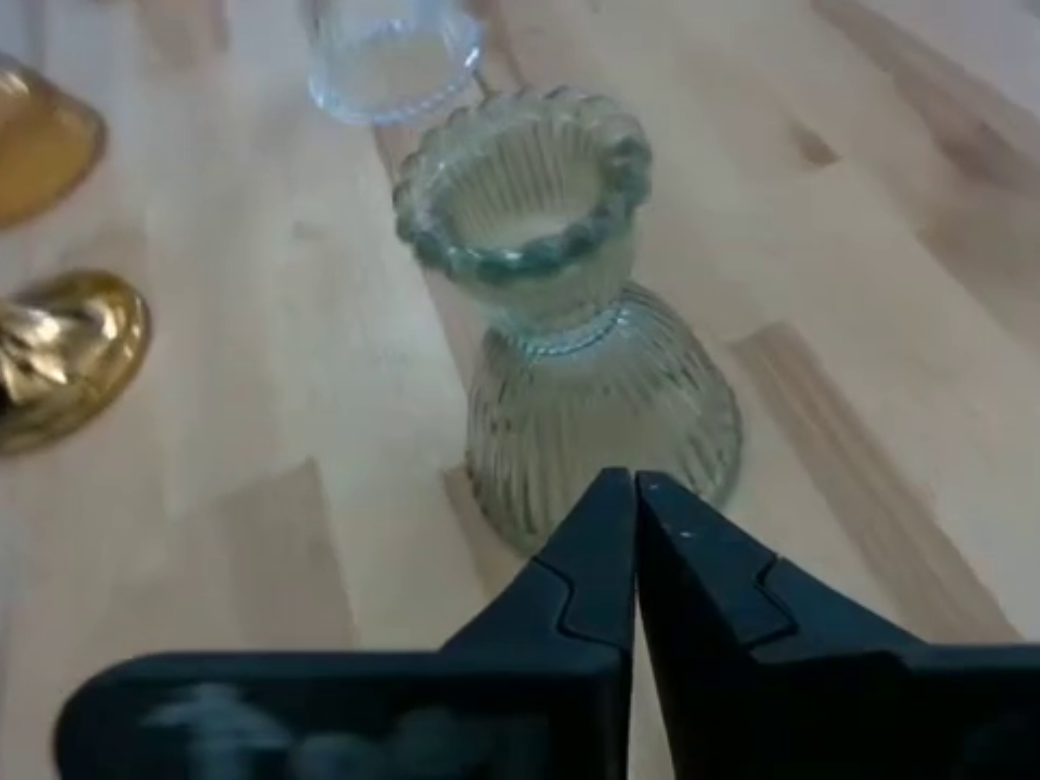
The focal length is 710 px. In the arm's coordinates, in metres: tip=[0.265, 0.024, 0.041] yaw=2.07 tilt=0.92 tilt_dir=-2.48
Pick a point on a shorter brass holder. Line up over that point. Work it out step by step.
Shorter brass holder: at (50, 354)
Where the gripper would land: (680, 599)
Gap right in the picture ~ -0.182 m
Gap up in the picture ~ 0.076 m
Picture right, in the arm's axes = (cos(yaw), sin(yaw)) = (cos(2.07), sin(2.07)) = (-0.479, 0.878)
Picture up, in the arm's axes = (-sin(yaw), cos(yaw)) = (-0.878, -0.479)
Move = gap right * picture right + gap up * picture up = -0.182 * (-0.479, 0.878) + 0.076 * (-0.878, -0.479) = (0.020, -0.196) m
New position = tip + move = (0.265, 0.024) + (0.020, -0.196) = (0.285, -0.172) m
Length of the move = sqrt(0.020**2 + (-0.196)**2) = 0.197 m
Lined up to begin with (within 0.02 m)? 0.197 >= 0.02, so no
